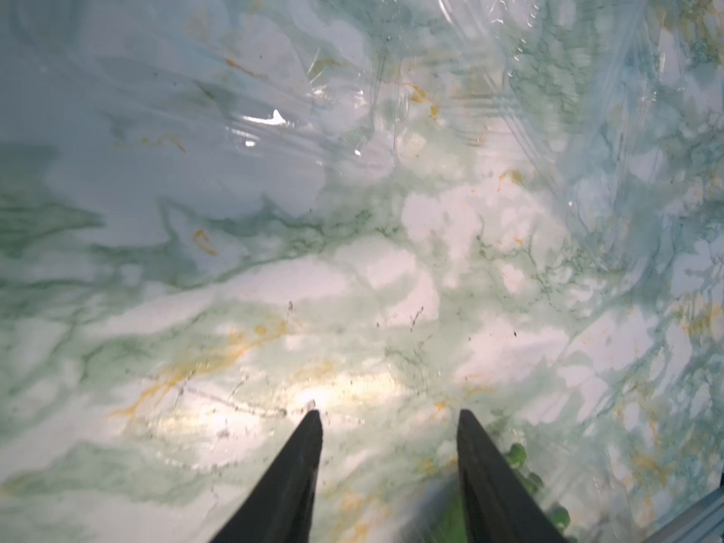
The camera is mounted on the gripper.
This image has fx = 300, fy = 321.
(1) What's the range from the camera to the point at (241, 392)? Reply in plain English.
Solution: From where the picture was taken, the point at (241, 392) is about 15.2 cm away.
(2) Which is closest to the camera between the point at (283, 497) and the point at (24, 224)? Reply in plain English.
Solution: Comparing the point at (283, 497) with the point at (24, 224), the nearer to the camera is the point at (283, 497).
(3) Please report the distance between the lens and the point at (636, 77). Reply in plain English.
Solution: The estimated depth of the point at (636, 77) from the camera is 22.6 cm.
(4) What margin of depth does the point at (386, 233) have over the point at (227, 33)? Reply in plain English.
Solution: The depth gap between the point at (227, 33) and the farther point at (386, 233) is 4.1 cm.
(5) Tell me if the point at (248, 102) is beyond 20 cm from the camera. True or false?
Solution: False.
